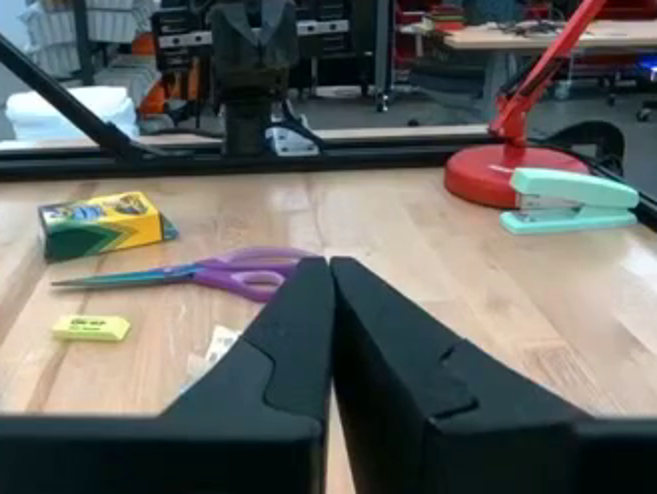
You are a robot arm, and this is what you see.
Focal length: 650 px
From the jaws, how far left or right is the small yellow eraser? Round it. 14 centimeters to the left
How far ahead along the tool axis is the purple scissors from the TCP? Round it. 36 centimeters
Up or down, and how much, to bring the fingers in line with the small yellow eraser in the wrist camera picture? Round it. 20 centimeters down
